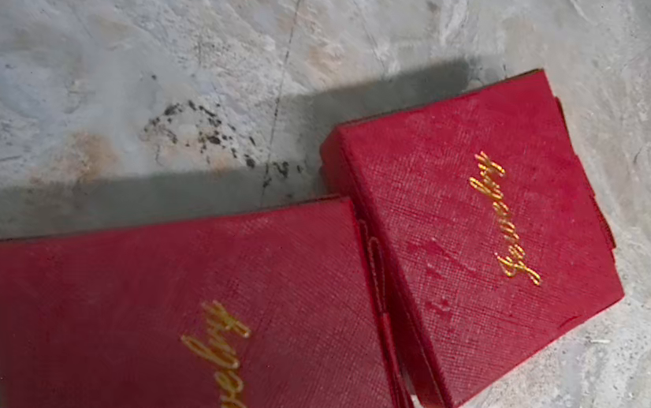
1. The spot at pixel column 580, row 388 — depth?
0.200 metres
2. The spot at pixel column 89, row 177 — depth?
0.173 metres
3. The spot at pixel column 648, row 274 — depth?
0.223 metres
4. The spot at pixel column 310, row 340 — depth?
0.142 metres
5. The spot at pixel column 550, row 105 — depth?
0.187 metres
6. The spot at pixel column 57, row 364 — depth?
0.127 metres
